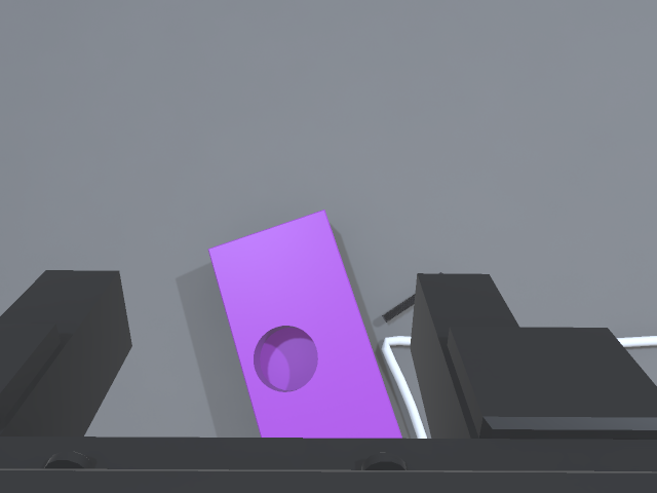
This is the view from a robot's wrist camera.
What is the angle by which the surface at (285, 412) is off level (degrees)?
0°

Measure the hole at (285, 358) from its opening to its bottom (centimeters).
1.3 centimeters

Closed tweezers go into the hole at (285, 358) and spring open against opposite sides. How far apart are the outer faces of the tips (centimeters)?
2.7 centimeters

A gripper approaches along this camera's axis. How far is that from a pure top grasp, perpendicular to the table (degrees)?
13°

